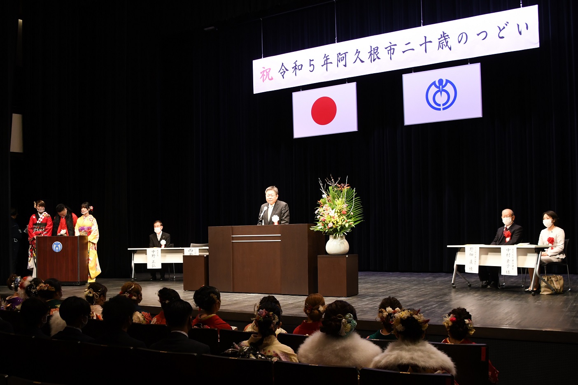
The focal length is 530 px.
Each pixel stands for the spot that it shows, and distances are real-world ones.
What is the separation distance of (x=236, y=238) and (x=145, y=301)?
1.39 meters

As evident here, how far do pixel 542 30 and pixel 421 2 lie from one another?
2.09 metres

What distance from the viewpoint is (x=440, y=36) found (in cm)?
834

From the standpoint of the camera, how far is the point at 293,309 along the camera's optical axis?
5156 millimetres

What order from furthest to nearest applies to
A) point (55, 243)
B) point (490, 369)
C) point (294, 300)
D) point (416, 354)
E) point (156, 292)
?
point (55, 243) → point (156, 292) → point (294, 300) → point (490, 369) → point (416, 354)

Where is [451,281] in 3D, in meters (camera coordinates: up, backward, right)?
(-1.32, -7.79, 2.39)

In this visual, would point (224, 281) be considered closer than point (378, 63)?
Yes

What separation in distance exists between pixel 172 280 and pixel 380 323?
576 cm

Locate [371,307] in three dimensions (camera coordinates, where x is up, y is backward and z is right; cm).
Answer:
(-114, -523, 81)

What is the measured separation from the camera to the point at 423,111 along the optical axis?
856cm

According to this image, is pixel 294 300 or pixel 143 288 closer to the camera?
pixel 294 300

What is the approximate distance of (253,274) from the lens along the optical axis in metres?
6.73

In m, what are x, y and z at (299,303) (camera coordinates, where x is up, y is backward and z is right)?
(-1.19, -5.68, 0.11)

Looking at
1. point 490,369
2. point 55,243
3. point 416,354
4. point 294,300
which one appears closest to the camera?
point 416,354

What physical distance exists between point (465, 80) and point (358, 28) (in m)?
2.71

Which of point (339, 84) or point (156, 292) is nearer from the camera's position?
point (156, 292)

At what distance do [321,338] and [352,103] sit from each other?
7.32m

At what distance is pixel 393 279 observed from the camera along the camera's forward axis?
8.45 m

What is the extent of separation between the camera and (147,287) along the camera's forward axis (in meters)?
8.05

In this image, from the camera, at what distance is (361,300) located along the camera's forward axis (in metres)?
5.88

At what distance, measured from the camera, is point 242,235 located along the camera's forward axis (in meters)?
6.82

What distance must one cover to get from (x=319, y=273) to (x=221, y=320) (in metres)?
3.05

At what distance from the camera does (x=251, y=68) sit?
11266mm
